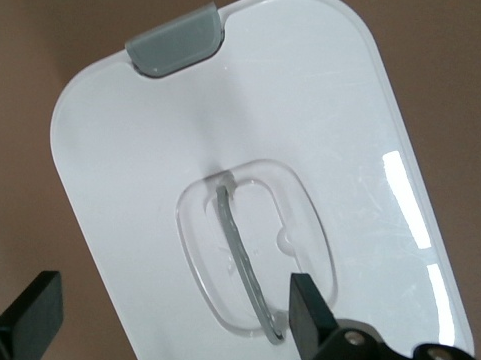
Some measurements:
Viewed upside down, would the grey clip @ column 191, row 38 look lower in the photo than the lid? yes
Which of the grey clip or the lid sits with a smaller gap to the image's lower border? the lid
